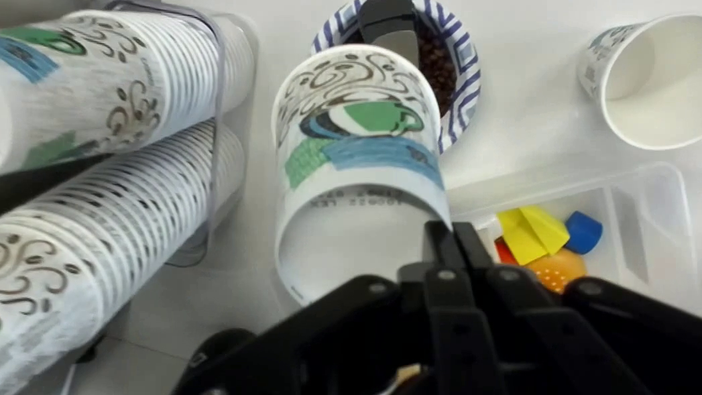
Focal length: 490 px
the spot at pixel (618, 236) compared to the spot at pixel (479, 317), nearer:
the spot at pixel (479, 317)
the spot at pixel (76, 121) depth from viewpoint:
9.5 inches
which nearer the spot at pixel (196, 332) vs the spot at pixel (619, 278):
the spot at pixel (619, 278)
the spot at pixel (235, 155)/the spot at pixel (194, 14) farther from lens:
the spot at pixel (235, 155)
